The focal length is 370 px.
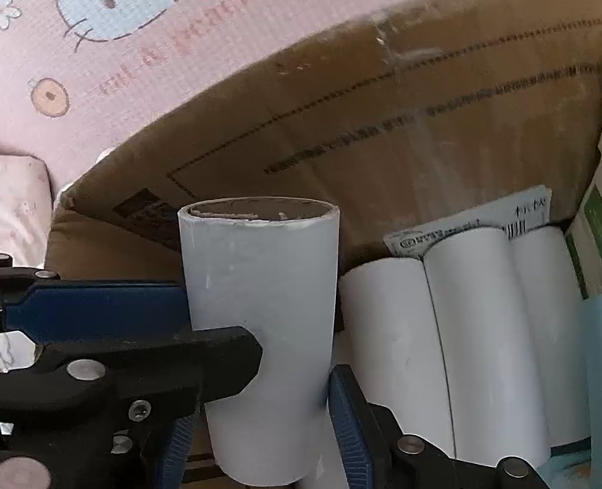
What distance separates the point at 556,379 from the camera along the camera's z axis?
0.124m

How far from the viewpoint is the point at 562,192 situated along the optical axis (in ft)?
0.430

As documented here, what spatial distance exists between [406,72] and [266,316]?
0.074 metres

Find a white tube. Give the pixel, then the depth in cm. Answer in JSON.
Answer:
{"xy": [262, 335], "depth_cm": 9.6}

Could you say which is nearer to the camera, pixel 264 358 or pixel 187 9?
pixel 264 358

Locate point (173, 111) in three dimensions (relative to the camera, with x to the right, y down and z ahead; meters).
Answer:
(-0.036, -0.039, 0.098)

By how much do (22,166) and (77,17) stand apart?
11.19 inches

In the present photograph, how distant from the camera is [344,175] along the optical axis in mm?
121

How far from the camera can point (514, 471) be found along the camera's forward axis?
0.209ft

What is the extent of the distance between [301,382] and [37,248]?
0.540 meters

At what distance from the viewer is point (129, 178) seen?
114mm

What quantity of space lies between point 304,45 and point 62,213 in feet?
0.331

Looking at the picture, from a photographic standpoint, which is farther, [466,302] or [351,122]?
[466,302]

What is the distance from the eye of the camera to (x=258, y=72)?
0.291ft

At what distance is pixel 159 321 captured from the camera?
113 millimetres

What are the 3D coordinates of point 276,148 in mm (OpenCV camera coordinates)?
(-7, -29, 109)

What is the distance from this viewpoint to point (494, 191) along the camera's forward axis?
13.1 cm
